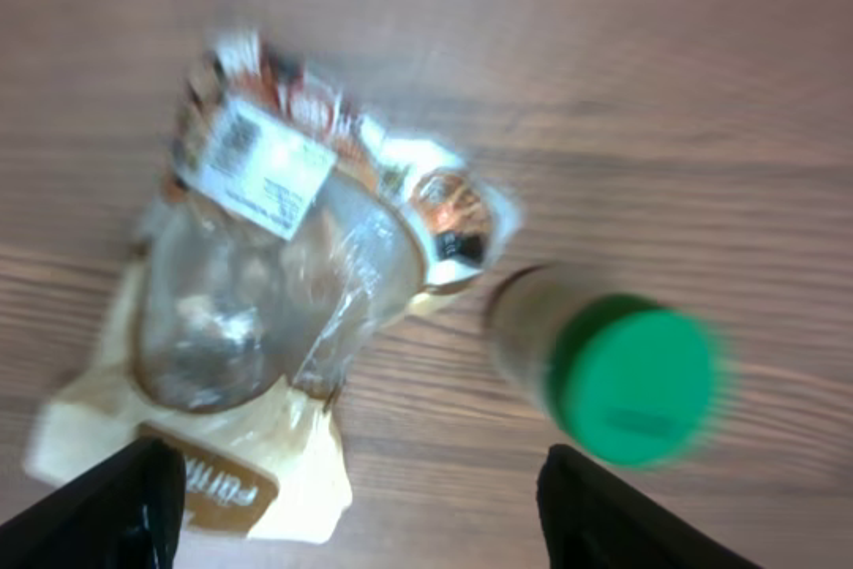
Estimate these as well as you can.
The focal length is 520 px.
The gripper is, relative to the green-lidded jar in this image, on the left.
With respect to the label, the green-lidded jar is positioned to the right in the frame.
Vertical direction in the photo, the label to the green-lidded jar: down.
